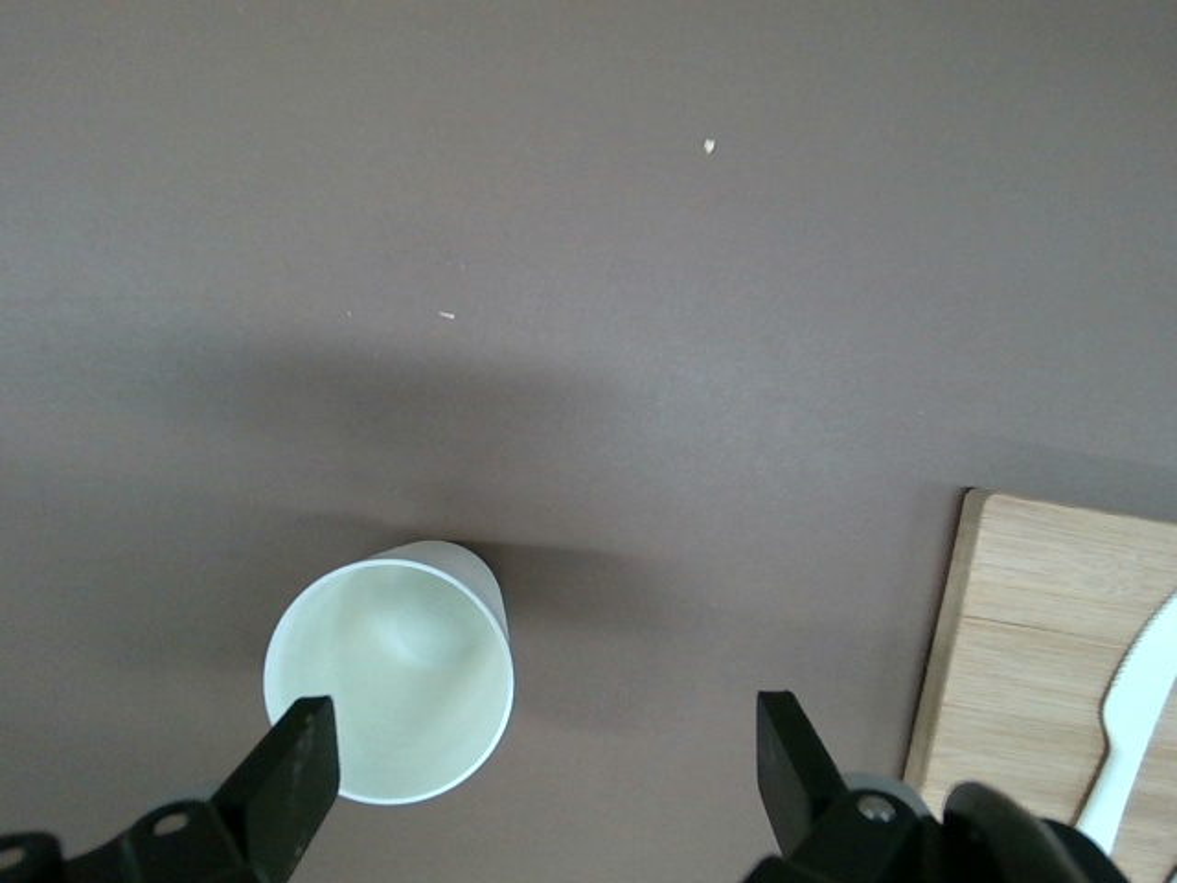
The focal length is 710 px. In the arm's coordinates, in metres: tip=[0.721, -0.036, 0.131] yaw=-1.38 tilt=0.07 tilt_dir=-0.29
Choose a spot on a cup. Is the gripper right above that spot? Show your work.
Cup: at (398, 635)
Spot straight below the gripper: (553, 572)
Error right in the image ≈ -0.064 m
Error up in the image ≈ -0.024 m
Image right, in the arm's axes = (cos(yaw), sin(yaw)) = (cos(-1.38), sin(-1.38)) = (0.190, -0.982)
Image up, in the arm's axes = (-sin(yaw), cos(yaw)) = (0.982, 0.190)
Move = error right * image right + error up * image up = -0.064 * (0.190, -0.982) + (-0.024) * (0.982, 0.190) = (-0.036, 0.058) m
New position = tip + move = (0.721, -0.036) + (-0.036, 0.058) = (0.685, 0.022) m
Length of the move = sqrt((-0.036)^2 + 0.058^2) = 0.068 m
Lined up (within 0.02 m)? 0.068 >= 0.02, so no
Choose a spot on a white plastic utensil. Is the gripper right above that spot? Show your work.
White plastic utensil: at (1133, 703)
Spot straight below the gripper: (553, 572)
Error right in the image ≈ 0.239 m
Error up in the image ≈ -0.056 m
Image right, in the arm's axes = (cos(yaw), sin(yaw)) = (cos(-1.38), sin(-1.38)) = (0.190, -0.982)
Image up, in the arm's axes = (-sin(yaw), cos(yaw)) = (0.982, 0.190)
Move = error right * image right + error up * image up = 0.239 * (0.190, -0.982) + (-0.056) * (0.982, 0.190) = (-0.010, -0.245) m
New position = tip + move = (0.721, -0.036) + (-0.010, -0.245) = (0.711, -0.281) m
Length of the move = sqrt((-0.010)^2 + (-0.245)^2) = 0.245 m
Lined up (within 0.02 m)? 0.245 >= 0.02, so no
